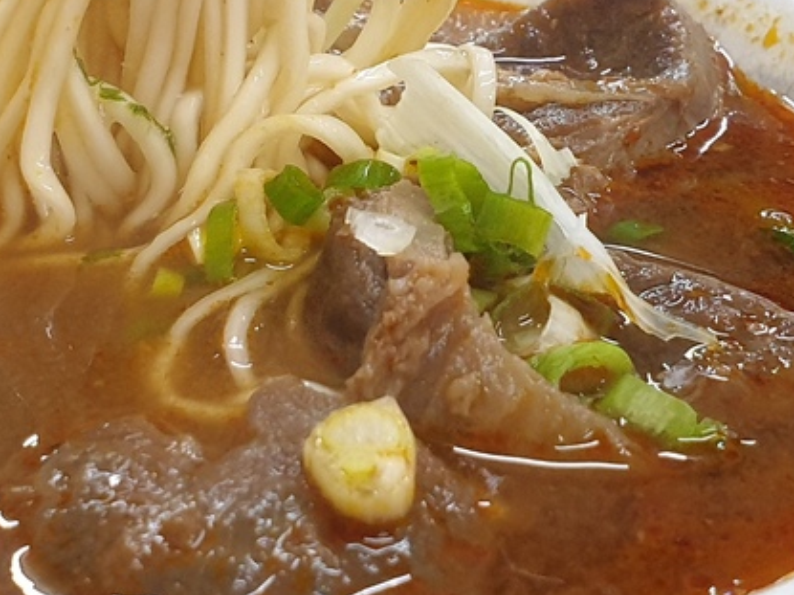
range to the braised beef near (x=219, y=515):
21 cm
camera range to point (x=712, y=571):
21 cm
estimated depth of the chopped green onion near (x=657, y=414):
23 cm
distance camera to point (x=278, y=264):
26 cm
